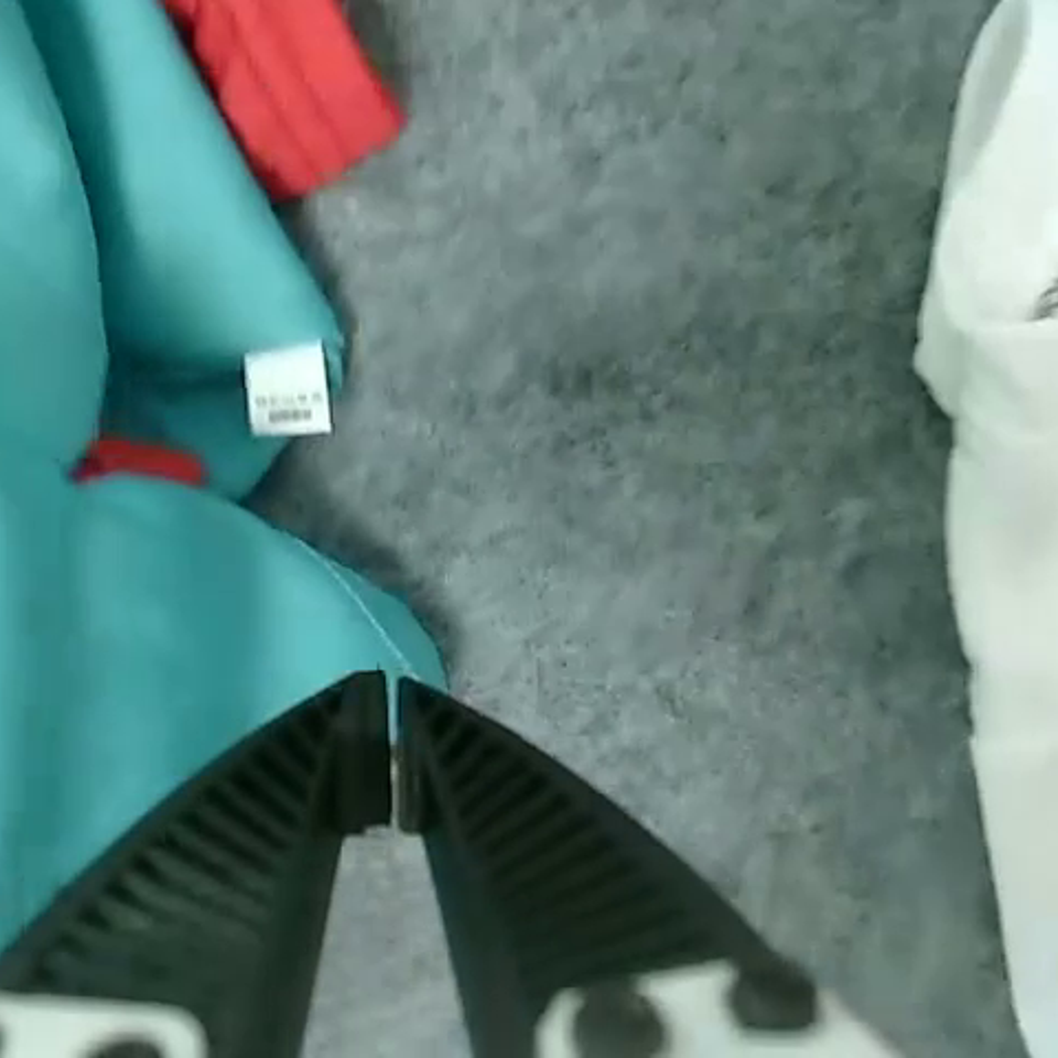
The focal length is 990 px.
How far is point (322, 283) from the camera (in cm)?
18.0
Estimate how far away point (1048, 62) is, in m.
0.149
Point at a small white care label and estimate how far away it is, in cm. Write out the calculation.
Position in the image: (287, 391)
Opposite edges: (282, 349), (292, 434)
Apparent size = √((292 − 282)² + (434 − 349)²) = 86 px
Real size ≈ 1.5 cm
Distance from the camera = focal length × real size ÷ apparent size = 990 × 1.5 ÷ 86 = 17.3 cm
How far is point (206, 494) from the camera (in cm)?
15.8
